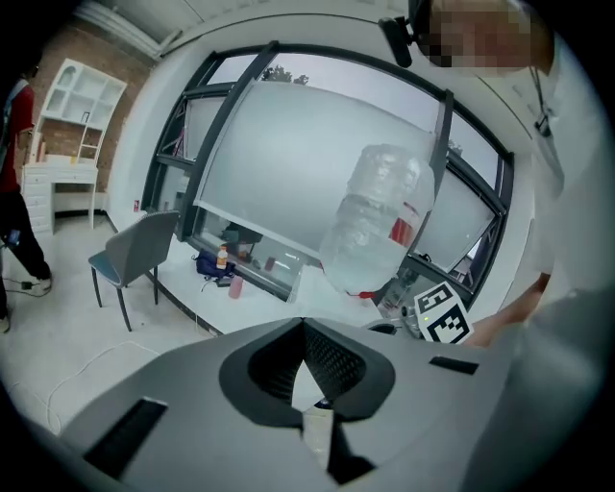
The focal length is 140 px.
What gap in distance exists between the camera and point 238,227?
121.5 centimetres

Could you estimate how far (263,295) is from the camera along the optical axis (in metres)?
1.033

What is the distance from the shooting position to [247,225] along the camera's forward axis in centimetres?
110.5

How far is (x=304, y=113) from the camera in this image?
2.883ft

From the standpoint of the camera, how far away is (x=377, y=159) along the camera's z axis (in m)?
0.340

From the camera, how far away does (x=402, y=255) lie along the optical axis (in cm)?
37.3

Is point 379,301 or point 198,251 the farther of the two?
point 198,251

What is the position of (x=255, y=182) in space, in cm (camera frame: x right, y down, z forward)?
(-38.3, -48.6, 103.7)

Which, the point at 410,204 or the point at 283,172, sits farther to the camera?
the point at 283,172

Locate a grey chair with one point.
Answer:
[135,252]

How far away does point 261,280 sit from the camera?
1131mm

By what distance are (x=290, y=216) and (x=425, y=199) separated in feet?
2.744

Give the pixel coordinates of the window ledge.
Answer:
(241, 287)

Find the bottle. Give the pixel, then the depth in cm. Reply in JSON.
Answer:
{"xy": [379, 226], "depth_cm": 34.0}

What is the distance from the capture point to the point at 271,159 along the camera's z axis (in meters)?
0.984

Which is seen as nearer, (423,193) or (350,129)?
(423,193)

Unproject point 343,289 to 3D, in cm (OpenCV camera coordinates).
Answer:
(11.9, 13.8, 42.6)

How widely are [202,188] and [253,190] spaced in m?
0.555

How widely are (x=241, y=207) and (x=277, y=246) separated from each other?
432 mm

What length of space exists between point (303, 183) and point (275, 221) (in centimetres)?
34.6
